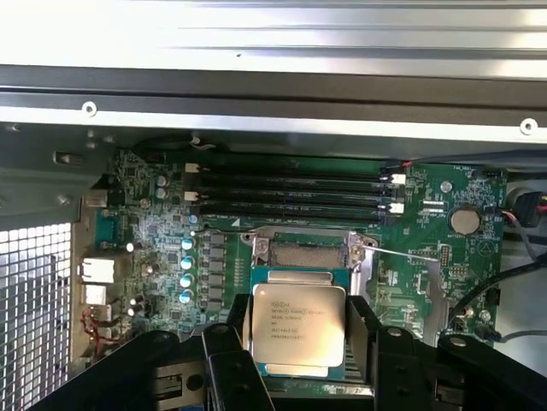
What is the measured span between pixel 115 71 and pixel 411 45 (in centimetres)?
9.2

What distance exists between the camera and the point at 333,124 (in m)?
0.10

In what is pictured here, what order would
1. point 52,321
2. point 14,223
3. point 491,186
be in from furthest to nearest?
1. point 52,321
2. point 491,186
3. point 14,223

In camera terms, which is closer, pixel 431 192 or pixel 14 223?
pixel 14 223

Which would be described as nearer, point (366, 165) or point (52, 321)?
point (366, 165)

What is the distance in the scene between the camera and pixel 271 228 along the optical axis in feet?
0.85

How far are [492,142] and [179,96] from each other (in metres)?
0.10

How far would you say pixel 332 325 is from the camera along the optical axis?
0.460 ft

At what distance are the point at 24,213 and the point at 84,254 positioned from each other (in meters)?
0.07

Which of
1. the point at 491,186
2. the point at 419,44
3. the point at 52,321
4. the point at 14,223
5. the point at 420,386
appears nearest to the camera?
the point at 420,386

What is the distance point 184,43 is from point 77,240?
18.8 cm

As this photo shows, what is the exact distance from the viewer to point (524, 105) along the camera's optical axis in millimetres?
100

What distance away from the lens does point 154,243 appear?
267 mm

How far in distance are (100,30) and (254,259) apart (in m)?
0.18

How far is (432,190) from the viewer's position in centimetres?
25.1

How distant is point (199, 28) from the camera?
10.3 centimetres

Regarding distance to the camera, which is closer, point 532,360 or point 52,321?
point 532,360

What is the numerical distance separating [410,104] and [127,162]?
0.748 feet

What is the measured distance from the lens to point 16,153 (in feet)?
0.49

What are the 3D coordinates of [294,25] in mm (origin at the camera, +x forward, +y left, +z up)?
(101, -6, 56)

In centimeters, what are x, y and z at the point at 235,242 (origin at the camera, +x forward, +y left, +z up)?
(26.2, 2.9, -2.6)

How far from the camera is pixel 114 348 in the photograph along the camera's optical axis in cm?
26.4

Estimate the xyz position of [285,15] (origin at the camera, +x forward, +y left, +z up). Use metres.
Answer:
(0.101, -0.004, 0.059)
